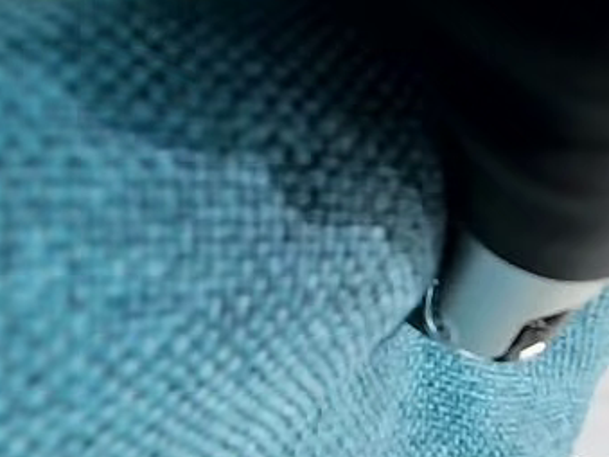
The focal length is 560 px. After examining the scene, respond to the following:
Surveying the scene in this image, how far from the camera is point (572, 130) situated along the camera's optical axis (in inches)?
2.39

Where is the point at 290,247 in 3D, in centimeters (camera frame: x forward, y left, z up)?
(7.3, 0.2, -0.3)

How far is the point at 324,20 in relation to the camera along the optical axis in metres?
0.079

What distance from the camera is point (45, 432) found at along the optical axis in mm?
62

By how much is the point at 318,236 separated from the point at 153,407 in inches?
1.18

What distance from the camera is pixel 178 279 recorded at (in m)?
0.068

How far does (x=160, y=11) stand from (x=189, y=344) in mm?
42

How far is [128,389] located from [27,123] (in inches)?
1.24

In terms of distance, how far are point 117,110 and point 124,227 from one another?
0.043ft

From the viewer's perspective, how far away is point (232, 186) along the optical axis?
70 mm

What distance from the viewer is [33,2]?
0.229 feet

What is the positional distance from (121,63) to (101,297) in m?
0.027

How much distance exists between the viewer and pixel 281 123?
72 millimetres

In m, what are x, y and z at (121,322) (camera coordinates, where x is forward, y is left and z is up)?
(0.065, 0.021, -0.011)

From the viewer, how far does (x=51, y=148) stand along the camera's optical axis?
0.203 feet

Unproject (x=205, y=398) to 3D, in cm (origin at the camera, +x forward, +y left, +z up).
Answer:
(7.3, 1.3, -2.2)

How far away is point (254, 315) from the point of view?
0.238 feet
